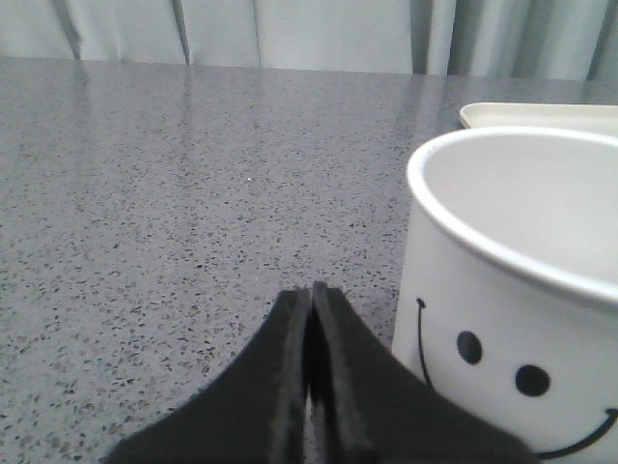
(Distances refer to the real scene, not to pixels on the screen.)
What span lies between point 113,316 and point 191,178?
13.2cm

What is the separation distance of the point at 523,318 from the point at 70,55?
2.041 feet

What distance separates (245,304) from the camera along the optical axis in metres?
0.206

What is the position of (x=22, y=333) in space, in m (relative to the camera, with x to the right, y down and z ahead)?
(-0.113, 0.049, 0.189)

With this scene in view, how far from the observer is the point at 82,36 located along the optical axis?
1.853 ft

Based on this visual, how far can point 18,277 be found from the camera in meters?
0.219

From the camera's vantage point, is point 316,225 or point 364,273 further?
point 316,225

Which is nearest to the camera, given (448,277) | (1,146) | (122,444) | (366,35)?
(122,444)

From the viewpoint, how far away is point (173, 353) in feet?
0.596

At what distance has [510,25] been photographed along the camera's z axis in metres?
0.559

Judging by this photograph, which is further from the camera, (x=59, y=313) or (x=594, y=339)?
(x=59, y=313)

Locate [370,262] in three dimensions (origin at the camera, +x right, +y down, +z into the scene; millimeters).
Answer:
(30, 26, 236)

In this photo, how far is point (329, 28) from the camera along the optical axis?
21.60 inches

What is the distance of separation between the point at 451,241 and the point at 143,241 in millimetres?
184

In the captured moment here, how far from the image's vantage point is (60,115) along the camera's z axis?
16.03 inches

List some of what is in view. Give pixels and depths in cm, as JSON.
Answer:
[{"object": "plate", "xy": [541, 116], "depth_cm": 43.1}, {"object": "white mug", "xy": [512, 291], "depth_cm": 9.6}]

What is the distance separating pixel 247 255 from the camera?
0.238m

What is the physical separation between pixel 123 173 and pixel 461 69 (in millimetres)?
438
